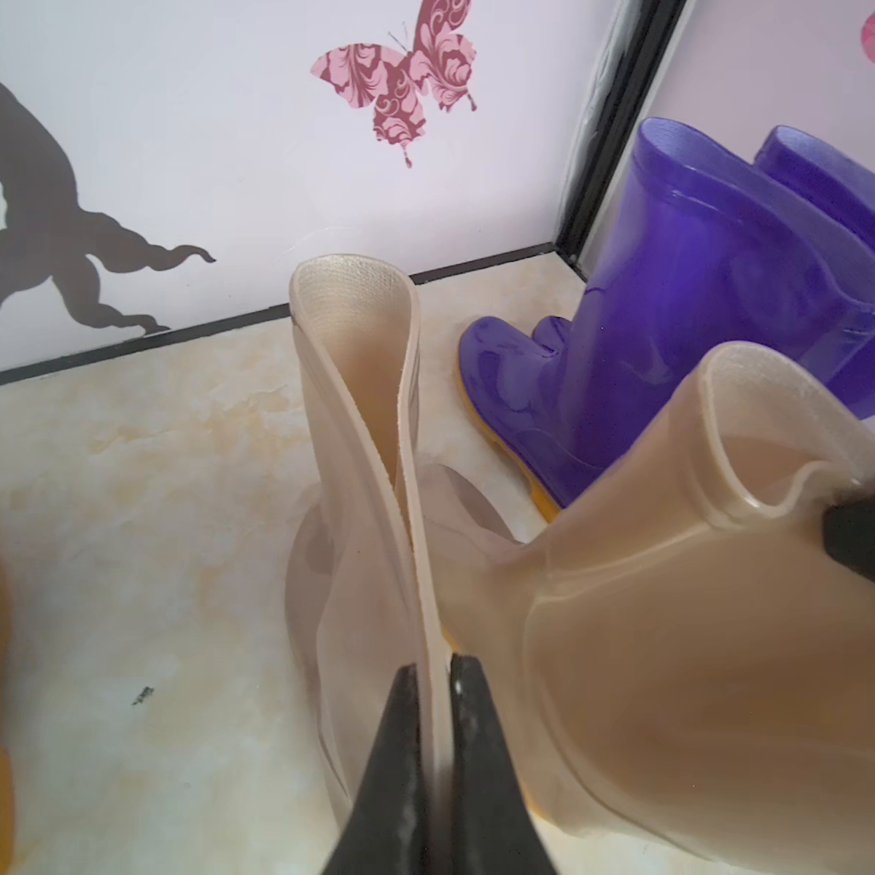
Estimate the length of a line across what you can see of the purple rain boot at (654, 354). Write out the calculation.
Physical span ≈ 26.2 cm
Edge pixels: (536, 494), (792, 193)
Span in pixels = √((792 − 536)² + (494 − 193)²) = 395 px
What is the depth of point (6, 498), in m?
0.37
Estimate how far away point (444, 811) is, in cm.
6.5
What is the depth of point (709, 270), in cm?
27.6
